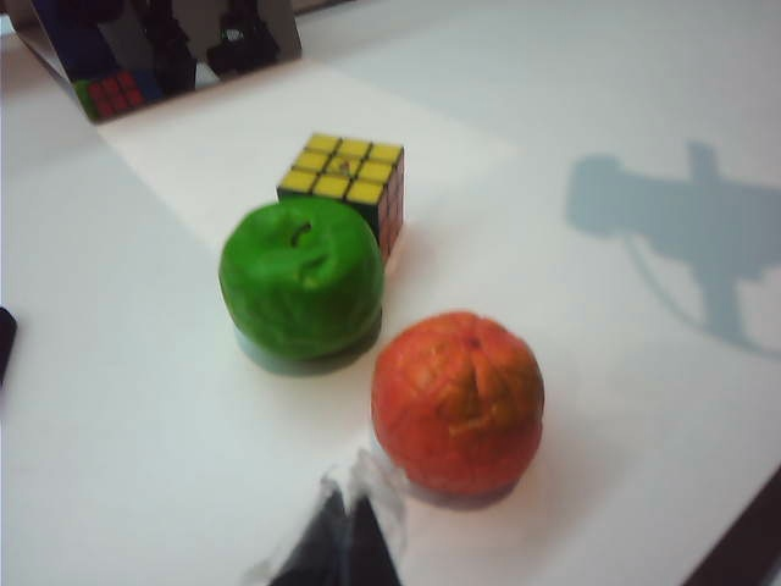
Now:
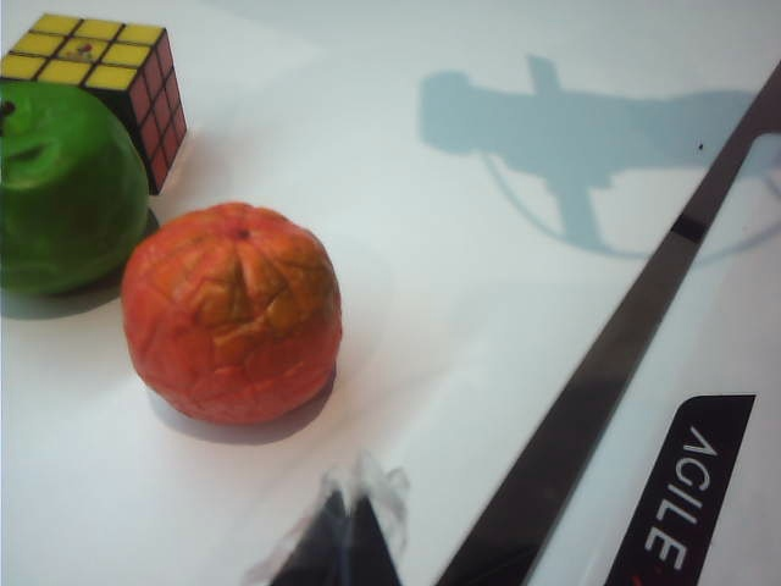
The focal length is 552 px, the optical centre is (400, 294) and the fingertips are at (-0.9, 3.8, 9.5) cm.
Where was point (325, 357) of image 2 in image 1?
[530, 450]
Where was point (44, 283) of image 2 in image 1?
[308, 353]
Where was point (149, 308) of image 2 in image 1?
[402, 397]
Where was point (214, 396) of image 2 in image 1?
[440, 471]
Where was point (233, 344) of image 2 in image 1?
[464, 435]
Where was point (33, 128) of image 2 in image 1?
[318, 241]
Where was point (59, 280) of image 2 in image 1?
[317, 351]
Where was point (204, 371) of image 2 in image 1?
[438, 452]
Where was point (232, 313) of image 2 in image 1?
[466, 410]
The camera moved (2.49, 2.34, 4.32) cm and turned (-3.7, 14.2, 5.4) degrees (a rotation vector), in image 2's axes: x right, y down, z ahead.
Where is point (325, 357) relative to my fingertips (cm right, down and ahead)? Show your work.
Same point in image 1: (530, 450)
Lens distortion: small
Corrected for the turn = (530, 450) rotated by (3.7, -14.2, -5.4) degrees = (402, 402)
Shift in x = 402 − 325 = 77 px
Pixels from centre = 402 − 400 = 2 px
Depth = (focal length × move right − pixels from centre × move ahead) / shift = (552 × 2.49 − 2 × 4.32) / 77 = (1374.48 − 8.64) / 77 = 1365.84 / 77 = 17.7 cm
Right of the camera = (x − centre x) × depth / focal length = (325 − 400) × 17.7 / 552 = -2.4 cm
Down from the camera = (y − centre y) × depth / focal length = (357 − 294) × 17.7 / 552 = 2.0 cm
Offset = (right, down, depth) − fingertips = (-2.4, 2.0, 17.7) − (-0.9, 3.8, 9.5) = (-1.5, -1.8, 8.2) cm
Is that point where the fingertips would close? no
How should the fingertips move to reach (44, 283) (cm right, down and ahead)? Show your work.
Same point in image 1: (308, 353)
Lens distortion: small
Corrected for the turn = (308, 353) rotated by (3.7, -14.2, -5.4) degrees = (164, 336)
Shift in x = 164 − 44 = 120 px
Pixels from centre = 164 − 400 = -236 px
Depth = (focal length × move right − pixels from centre × move ahead) / shift = (552 × 2.49 − (-236) × 4.32) / 120 = (1374.48 − (-1019.52)) / 120 = 2394 / 120 = 19.9 cm
Right of the camera = (x − centre x) × depth / focal length = (44 − 400) × 19.9 / 552 = -12.8 cm
Down from the camera = (y − centre y) × depth / focal length = (283 − 294) × 19.9 / 552 = -0.4 cm
Offset = (right, down, depth) − fingertips = (-12.8, -0.4, 19.9) − (-0.9, 3.8, 9.5) = (-11.9, -4.2, 10.4) cm
Is that point where the fingertips would close? no
